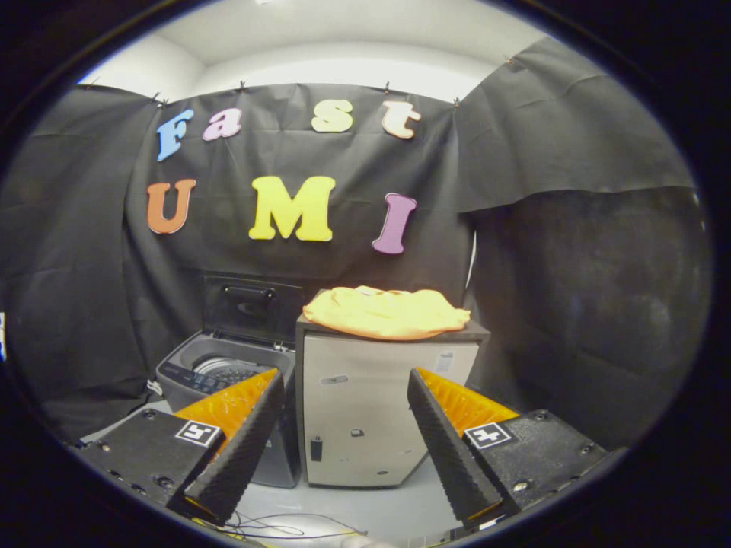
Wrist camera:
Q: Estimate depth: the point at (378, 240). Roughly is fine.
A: Looks like 104 cm.
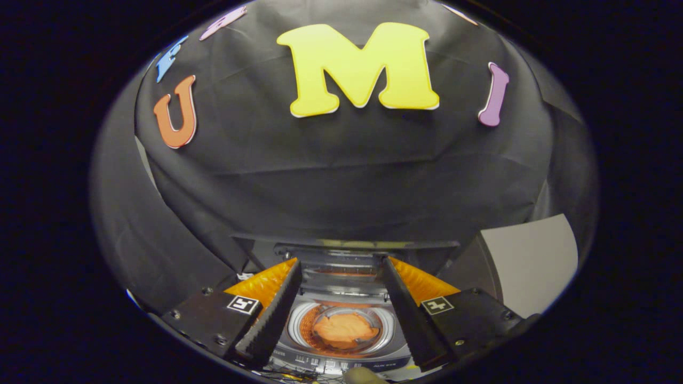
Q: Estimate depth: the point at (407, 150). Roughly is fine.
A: Looks like 44 cm.
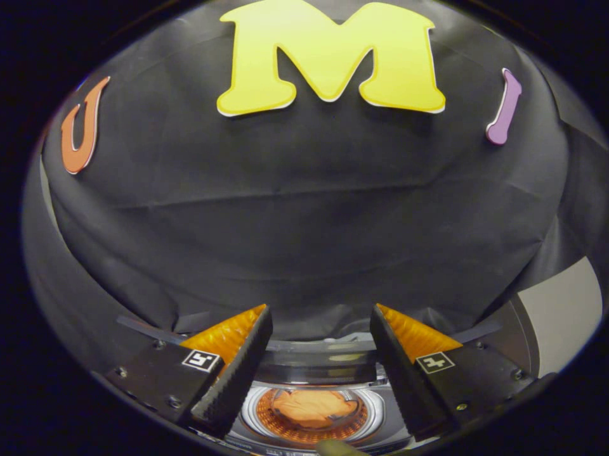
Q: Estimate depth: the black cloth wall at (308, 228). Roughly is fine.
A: Looks like 44 cm.
